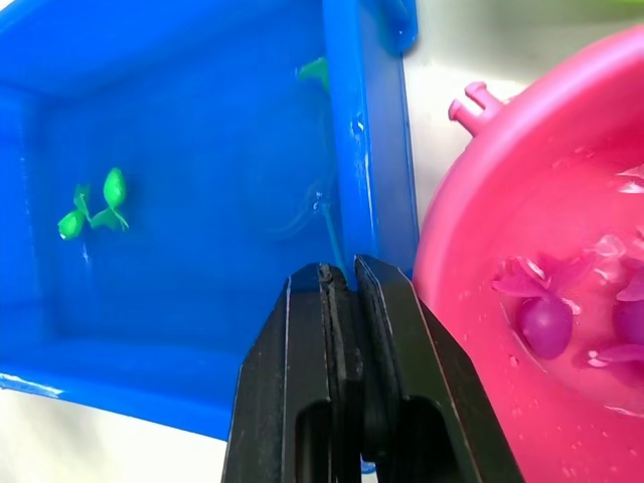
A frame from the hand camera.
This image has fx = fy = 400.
What is the true 3D distance from the spot at [246, 374] to the spot at [525, 154] in cm? Answer in JSON. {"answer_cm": 7.8}
Let me know the depth of the spot at [525, 154]. Measure in cm. Answer in JSON. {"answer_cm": 9.1}
Which of these two is further from the camera: the spot at [34, 134], the spot at [182, 401]? Answer in JSON. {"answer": "spot at [34, 134]"}
Depth comparison between the spot at [236, 147] and the spot at [591, 134]: which is farther? Answer in JSON. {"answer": "spot at [236, 147]"}
The spot at [246, 374] — depth in cm? Answer in JSON. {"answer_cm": 6.0}
